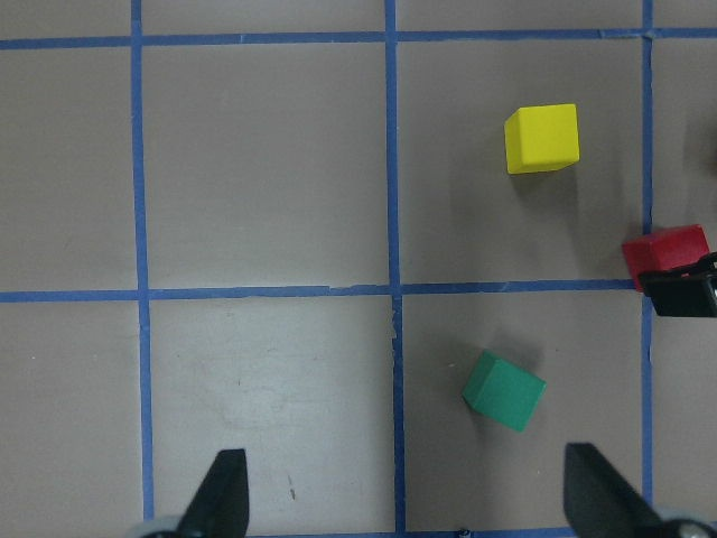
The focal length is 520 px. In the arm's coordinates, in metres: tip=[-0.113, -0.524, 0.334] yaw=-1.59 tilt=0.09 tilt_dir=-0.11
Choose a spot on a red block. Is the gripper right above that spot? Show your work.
Red block: pixel (673, 247)
Spot straight below the gripper: (372, 327)
Offset right in the image ≈ 0.259 m
Offset up in the image ≈ 0.071 m
Image right, in the arm's axes = (cos(yaw), sin(yaw)) = (cos(-1.59), sin(-1.59)) = (-0.019, -1.000)
Image up, in the arm's axes = (-sin(yaw), cos(yaw)) = (1.000, -0.019)
Move = offset right × image right + offset up × image up = 0.259 × (-0.019, -1.000) + 0.071 × (1.000, -0.019) = (0.066, -0.260) m
Target = tip + move = (-0.113, -0.524) + (0.066, -0.260) = (-0.047, -0.784) m
Distance to move = √(0.066² + (-0.260)²) = 0.268 m
Lined up (within 0.02 m)? 0.268 ≥ 0.02, so no
